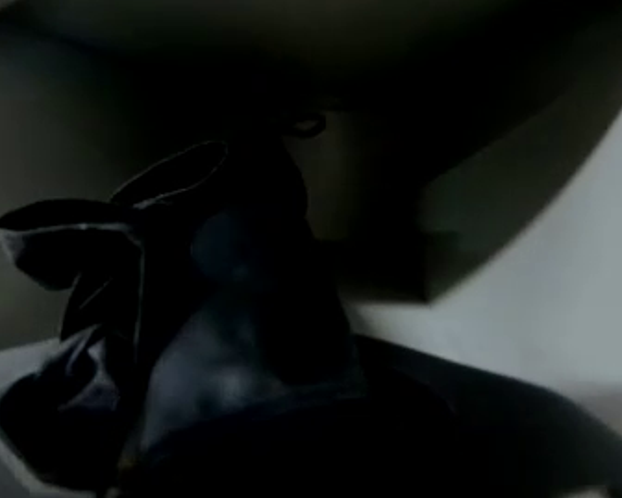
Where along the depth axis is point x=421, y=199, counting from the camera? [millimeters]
310

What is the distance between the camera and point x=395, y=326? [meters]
0.245

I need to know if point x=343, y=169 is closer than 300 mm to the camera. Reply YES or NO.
NO

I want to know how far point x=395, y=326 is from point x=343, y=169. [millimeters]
232

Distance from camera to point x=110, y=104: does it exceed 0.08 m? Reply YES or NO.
YES

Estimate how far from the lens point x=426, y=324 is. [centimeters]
24.8

